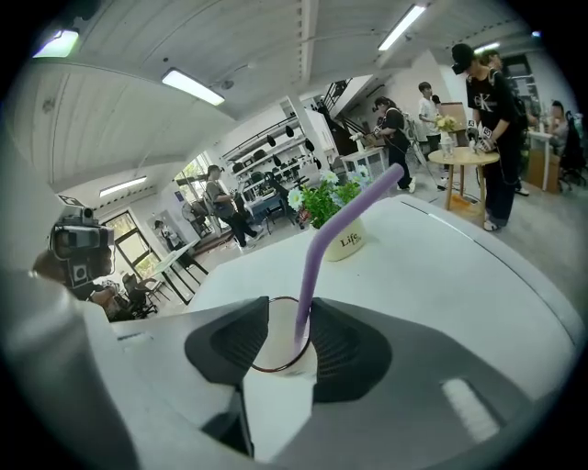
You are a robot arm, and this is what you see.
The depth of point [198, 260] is 3.7 meters.
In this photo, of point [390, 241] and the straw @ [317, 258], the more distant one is point [390, 241].
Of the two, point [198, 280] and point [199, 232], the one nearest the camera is point [198, 280].
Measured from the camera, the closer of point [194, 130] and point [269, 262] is point [269, 262].
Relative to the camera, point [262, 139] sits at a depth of 2.7 meters.
